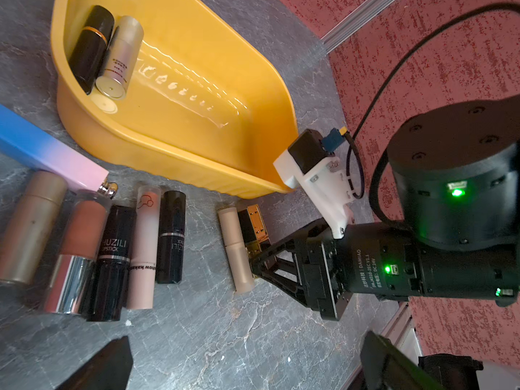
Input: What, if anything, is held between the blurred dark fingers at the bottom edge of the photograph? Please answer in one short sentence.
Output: The blurred fingers at the bottom edge are spread apart and are not holding anything.
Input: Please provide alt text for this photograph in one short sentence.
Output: A black robotic arm reaches toward cosmetics on a grey marbled surface beside a yellow container.
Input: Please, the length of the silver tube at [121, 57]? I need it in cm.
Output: 7.9
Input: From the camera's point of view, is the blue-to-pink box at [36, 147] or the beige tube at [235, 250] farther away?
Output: beige tube
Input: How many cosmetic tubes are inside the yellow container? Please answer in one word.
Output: Two
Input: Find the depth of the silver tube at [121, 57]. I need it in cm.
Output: 20.7
